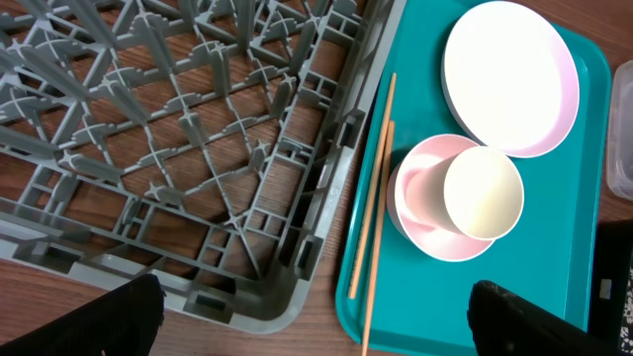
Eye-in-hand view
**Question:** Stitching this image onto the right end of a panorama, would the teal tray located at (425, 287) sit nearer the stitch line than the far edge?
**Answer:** No.

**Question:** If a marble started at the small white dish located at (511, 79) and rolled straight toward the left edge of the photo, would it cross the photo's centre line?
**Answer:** Yes.

